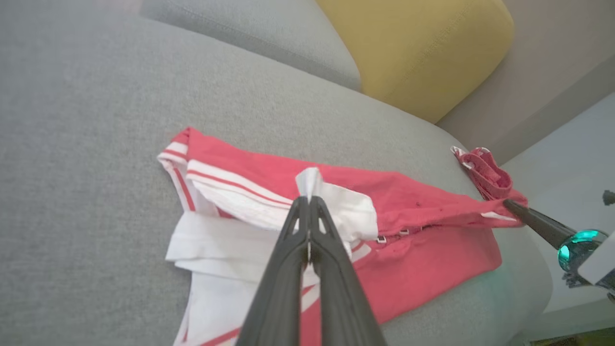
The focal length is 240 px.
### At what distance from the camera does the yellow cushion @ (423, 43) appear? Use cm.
60.1 centimeters.

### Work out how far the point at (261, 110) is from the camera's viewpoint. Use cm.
Roughly 27.4 centimeters.

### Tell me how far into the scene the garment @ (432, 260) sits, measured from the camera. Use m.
Looks like 0.272 meters.

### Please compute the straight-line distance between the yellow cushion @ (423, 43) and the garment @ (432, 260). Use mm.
The distance is about 584 millimeters.

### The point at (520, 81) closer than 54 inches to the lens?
yes

